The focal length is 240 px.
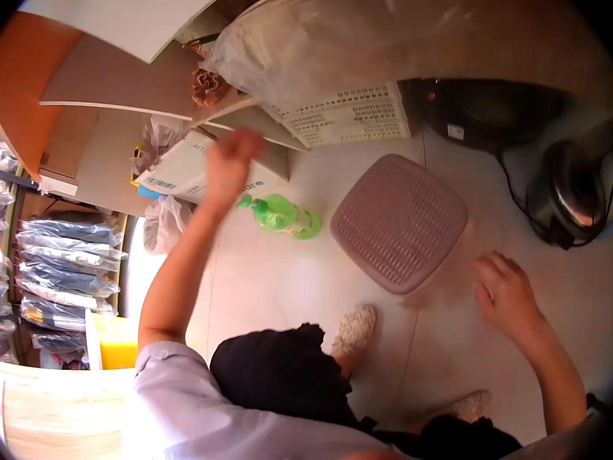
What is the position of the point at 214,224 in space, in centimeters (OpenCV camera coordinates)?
(-12.0, -0.8, 29.0)

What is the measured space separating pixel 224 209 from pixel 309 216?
40.5 cm

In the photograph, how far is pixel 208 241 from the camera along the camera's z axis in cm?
29.6

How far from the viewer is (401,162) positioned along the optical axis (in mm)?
401

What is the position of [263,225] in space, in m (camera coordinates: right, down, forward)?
(-0.116, -0.011, 0.626)

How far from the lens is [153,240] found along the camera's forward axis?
0.874m

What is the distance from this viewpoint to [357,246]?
411 mm

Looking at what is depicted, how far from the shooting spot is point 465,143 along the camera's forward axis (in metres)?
0.517

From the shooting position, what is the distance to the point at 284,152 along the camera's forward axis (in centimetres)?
87.2

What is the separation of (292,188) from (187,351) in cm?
68.4

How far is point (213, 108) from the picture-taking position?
347 millimetres

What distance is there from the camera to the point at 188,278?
0.919 feet

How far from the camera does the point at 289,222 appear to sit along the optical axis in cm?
63.8

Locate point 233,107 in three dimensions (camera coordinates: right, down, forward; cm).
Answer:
(-11.9, -20.2, 33.5)

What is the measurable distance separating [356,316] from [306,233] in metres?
0.280
